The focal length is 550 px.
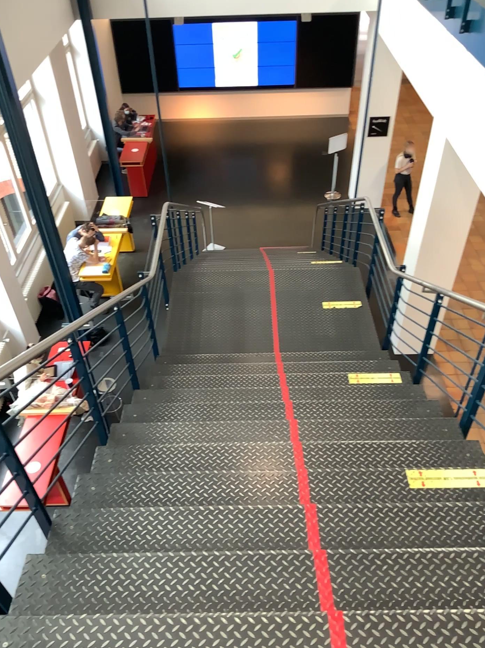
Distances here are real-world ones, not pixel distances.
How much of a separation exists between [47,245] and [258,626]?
1.97 metres

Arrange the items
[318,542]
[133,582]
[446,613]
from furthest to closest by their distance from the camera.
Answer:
[318,542] → [133,582] → [446,613]

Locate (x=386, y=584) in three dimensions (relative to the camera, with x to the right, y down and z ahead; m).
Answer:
(0.52, 0.94, 1.99)

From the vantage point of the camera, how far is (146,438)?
3.34m

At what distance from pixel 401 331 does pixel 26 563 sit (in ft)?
11.3

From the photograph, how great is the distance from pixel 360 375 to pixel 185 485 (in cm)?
207

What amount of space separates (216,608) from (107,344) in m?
2.04

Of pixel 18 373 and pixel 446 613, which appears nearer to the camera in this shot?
pixel 446 613

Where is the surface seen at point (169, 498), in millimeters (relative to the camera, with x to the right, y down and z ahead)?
(-343, 823, 2613)

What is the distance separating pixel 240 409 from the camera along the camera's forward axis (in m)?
3.79

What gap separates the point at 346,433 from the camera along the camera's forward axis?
3330 millimetres

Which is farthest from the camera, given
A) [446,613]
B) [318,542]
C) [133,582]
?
[318,542]

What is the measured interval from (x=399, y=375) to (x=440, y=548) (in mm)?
2230

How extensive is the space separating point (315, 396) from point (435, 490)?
1446 millimetres

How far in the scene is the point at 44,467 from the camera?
2387 mm

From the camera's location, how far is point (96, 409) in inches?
129

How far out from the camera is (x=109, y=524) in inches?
94.9

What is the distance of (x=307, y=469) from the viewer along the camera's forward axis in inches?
116

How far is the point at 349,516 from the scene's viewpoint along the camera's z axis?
245cm

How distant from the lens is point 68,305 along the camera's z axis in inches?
116

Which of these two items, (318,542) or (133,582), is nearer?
(133,582)

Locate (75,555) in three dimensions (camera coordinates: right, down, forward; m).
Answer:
(-0.66, 0.92, 2.20)
